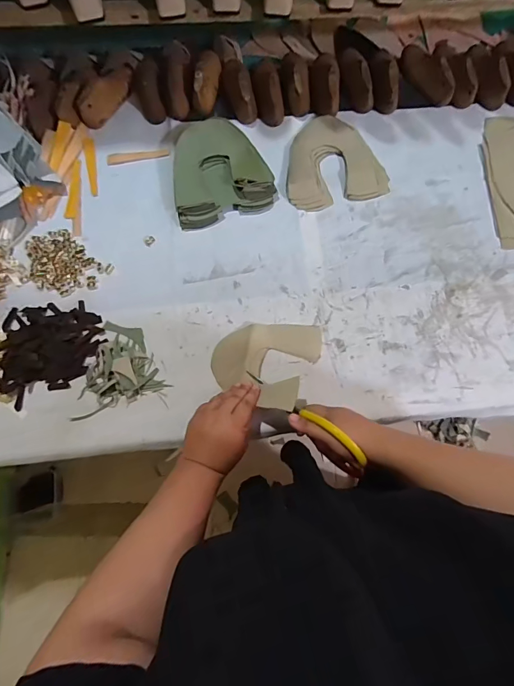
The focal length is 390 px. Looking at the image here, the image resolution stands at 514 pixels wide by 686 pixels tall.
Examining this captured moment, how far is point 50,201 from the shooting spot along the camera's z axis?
2.265 ft

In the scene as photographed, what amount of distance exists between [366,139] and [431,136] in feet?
0.388

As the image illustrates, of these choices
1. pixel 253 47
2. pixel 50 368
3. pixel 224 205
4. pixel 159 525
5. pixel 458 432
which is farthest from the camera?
pixel 458 432

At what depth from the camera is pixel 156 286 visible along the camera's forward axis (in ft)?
2.131

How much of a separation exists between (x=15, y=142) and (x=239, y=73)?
15.28 inches

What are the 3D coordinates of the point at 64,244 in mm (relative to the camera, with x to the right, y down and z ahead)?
(-329, -169, 667)

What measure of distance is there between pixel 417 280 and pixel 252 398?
0.338m

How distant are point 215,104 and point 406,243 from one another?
44.4 cm

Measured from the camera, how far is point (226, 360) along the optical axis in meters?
0.598

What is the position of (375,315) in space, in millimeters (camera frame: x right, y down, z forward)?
(194, -45, 628)

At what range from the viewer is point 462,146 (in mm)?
690

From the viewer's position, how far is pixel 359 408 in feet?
1.929

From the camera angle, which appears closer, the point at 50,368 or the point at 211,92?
the point at 50,368

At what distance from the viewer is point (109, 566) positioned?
373mm

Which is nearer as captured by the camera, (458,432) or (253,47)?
(253,47)

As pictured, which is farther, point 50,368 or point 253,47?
point 253,47

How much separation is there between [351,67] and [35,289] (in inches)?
26.89

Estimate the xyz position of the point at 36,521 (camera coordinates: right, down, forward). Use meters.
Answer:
(-0.670, 0.541, 1.203)

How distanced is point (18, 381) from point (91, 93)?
0.518 meters

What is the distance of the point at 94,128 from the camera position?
0.711m

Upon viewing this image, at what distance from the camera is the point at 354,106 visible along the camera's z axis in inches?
27.43

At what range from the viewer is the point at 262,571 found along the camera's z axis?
0.338m

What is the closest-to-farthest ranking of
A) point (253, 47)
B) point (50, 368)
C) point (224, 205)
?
1. point (50, 368)
2. point (224, 205)
3. point (253, 47)
